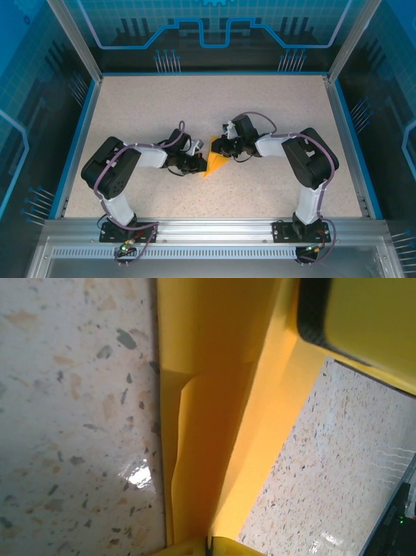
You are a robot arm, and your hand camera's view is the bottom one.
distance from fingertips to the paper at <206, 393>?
around 2.1in
